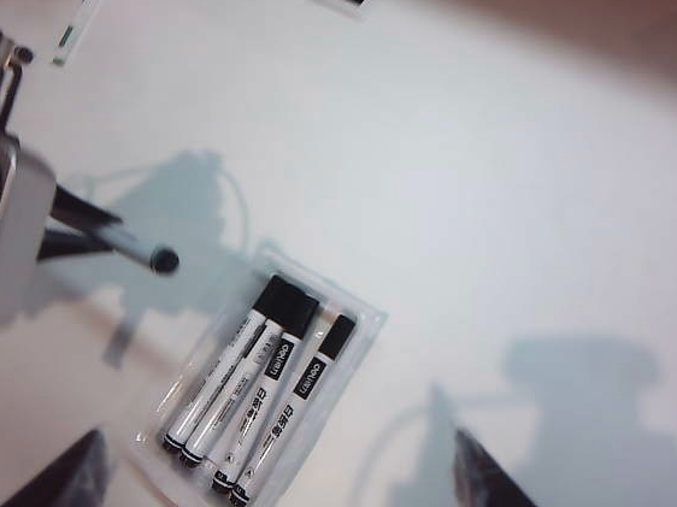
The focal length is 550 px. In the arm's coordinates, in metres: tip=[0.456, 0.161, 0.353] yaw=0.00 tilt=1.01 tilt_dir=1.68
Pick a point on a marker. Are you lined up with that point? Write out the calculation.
Marker: pixel (272, 296)
Spot straight below the gripper: (400, 472)
Error right in the picture ~ -0.090 m
Error up in the picture ~ 0.118 m
Picture right, in the arm's axes = (cos(yaw), sin(yaw)) = (cos(0.00), sin(0.00)) = (1.000, 0.000)
Picture up, in the arm's axes = (-sin(yaw), cos(yaw)) = (0.000, 1.000)
Move = error right * picture right + error up * picture up = -0.090 * (1.000, 0.000) + 0.118 * (0.000, 1.000) = (-0.090, 0.118) m
Target = tip + move = (0.456, 0.161) + (-0.090, 0.118) = (0.366, 0.279) m
Length of the move = sqrt((-0.090)**2 + 0.118**2) = 0.148 m
Lined up (within 0.02 m)? 0.148 >= 0.02, so no
